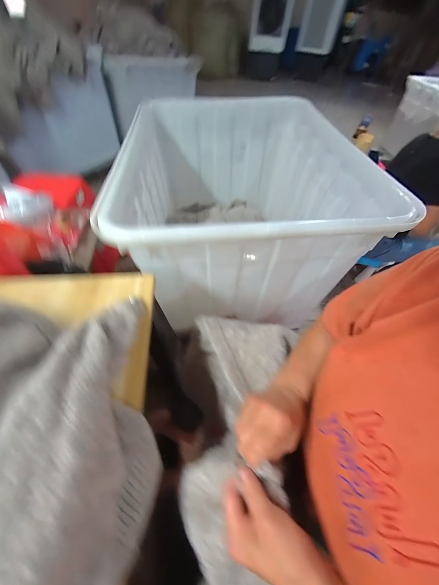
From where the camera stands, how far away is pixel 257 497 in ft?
0.733

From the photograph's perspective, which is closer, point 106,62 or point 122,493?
point 122,493

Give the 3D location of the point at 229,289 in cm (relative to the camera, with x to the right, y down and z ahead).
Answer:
(3.3, -0.9, 68.8)

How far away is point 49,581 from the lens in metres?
0.180

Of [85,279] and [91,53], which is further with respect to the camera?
[91,53]

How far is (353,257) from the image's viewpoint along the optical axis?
58.7cm

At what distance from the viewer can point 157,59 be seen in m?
1.572

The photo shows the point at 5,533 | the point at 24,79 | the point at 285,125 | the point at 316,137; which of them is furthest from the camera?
the point at 24,79

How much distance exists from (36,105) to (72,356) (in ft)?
6.142

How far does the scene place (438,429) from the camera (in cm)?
17.1

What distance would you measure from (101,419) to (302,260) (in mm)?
549

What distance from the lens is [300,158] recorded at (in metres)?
0.906

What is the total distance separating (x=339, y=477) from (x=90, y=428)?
27.6 centimetres

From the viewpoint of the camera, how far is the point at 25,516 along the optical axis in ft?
0.616

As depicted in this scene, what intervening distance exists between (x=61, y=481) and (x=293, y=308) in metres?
0.755

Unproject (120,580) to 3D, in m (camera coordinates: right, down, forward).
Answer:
(-0.104, 0.303, 0.224)

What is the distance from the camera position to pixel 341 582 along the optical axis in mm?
201

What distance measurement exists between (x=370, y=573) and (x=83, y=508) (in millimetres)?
265

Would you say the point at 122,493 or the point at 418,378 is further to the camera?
the point at 122,493

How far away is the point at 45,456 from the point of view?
0.213 metres

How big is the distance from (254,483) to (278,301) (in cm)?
58.1

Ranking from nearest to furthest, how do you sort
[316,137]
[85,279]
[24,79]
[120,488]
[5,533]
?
[5,533] < [120,488] < [85,279] < [316,137] < [24,79]

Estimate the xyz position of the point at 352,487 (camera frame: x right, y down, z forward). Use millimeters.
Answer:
(129, 188, 206)
